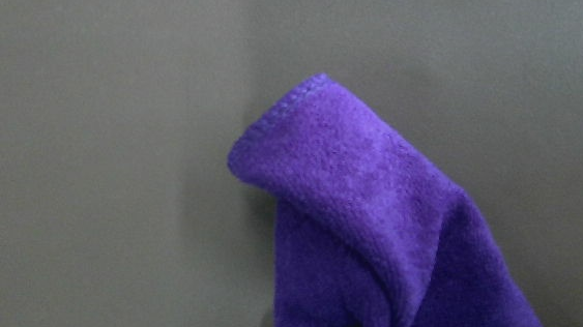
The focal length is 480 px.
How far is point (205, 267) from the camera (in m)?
0.173
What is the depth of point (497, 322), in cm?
14.1
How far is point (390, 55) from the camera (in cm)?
17.1
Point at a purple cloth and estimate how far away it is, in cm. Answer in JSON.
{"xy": [389, 258], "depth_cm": 12.6}
